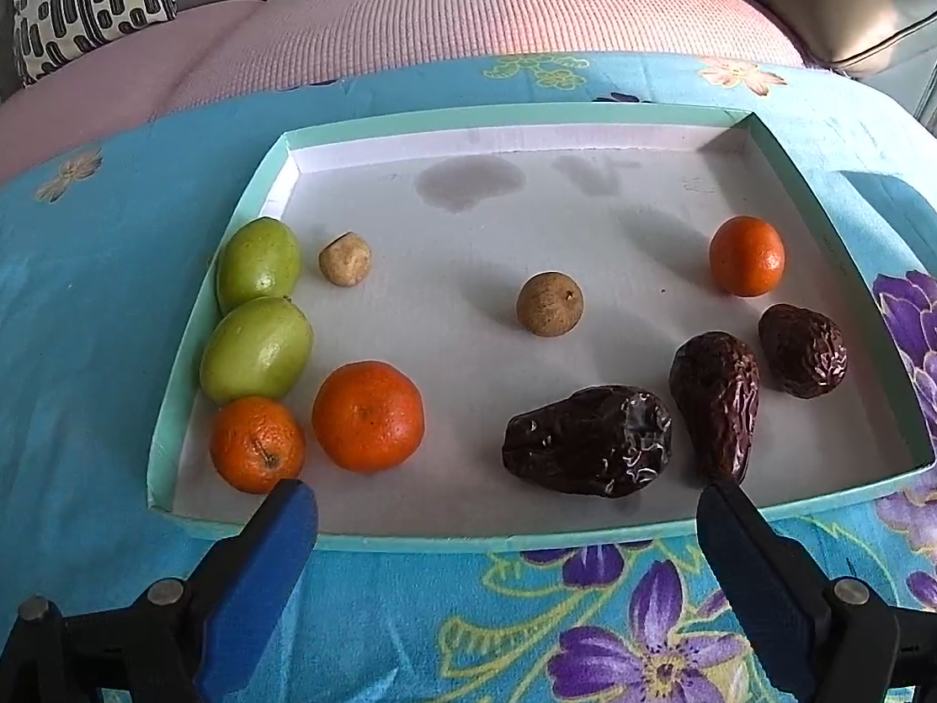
Input: In a horizontally flipped copy of this image, which side of the pale lumpy fruit located at [344, 261] would the dark wrinkled date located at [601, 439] be on, left or right?
Output: left
Input: Which horizontal direction in the camera image points from the round brown fruit located at [550, 302] toward the pale lumpy fruit located at [344, 261]: right or left?
Output: left
Input: A cursor meant for the orange located at [368, 420] was placed on the dark wrinkled date by mistake. Which direction, as seen in this photo, corrects it: right or left?
Output: left
Input: If rows were numbered upward starting from the bottom edge, which of the pale lumpy fruit located at [344, 261] or the dark wrinkled date would be in a lower-numbered row?
Output: the dark wrinkled date
Input: Suppose the image is mirrored top-to-bottom; is the dark wrinkled date then positioned higher in it than the pale lumpy fruit located at [344, 261]?
Output: yes
